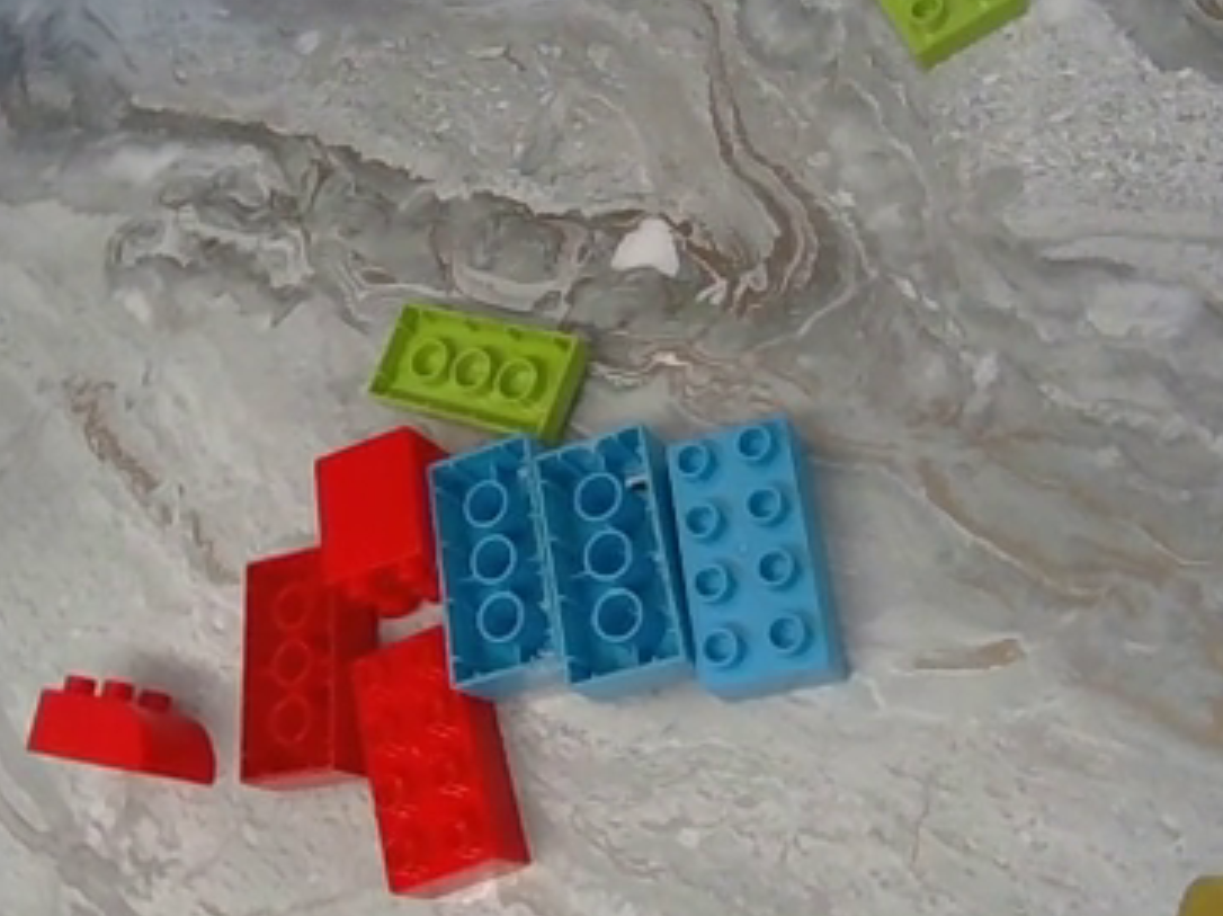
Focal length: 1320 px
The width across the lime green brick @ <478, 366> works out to 1.3 in.
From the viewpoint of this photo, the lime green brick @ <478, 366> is 15.3 in away.
